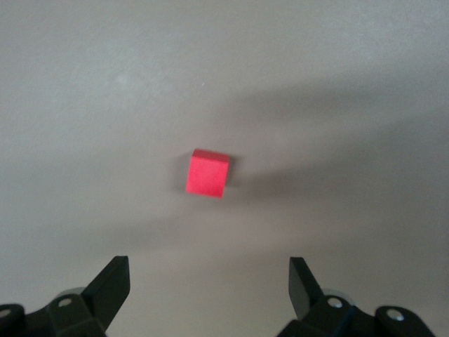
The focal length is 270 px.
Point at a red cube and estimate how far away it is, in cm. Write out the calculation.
Pixel: (208, 168)
Opposite edges: (203, 194), (211, 152)
Apparent size = √((211 − 203)² + (194 − 152)²) = 43 px
Real size ≈ 4.4 cm
Depth = focal length × real size ÷ apparent size = 270 × 4.4 ÷ 43 = 27.6 cm
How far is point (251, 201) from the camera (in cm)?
30.1
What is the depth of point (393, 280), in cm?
32.8
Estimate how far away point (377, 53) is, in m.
0.257
